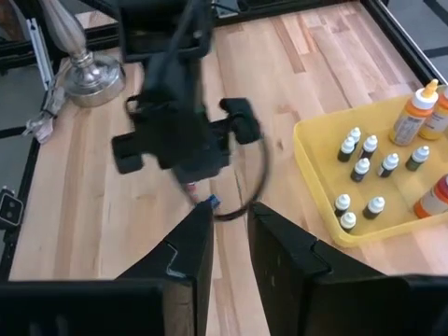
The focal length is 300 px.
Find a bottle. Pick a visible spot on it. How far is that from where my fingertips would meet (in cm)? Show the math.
Where the fingertips would meet: at (235, 217), depth ~ 10.9 cm
Bottle: at (418, 107), depth ~ 41.3 cm
Forward = object depth - fingertip depth = 41.3 - 10.9 = 30.4 cm
Right of the fingertips ~ 28.2 cm
Down from the fingertips ~ -9.8 cm
Total distance = sqrt(forward**2 + right**2 + down**2) = sqrt(30.4**2 + 28.2**2 + (-9.8)**2) = 42.6 cm
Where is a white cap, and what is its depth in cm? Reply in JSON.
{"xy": [348, 218], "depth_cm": 39.2}
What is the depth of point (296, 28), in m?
0.677
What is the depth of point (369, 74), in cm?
57.3
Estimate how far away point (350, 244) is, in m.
0.382
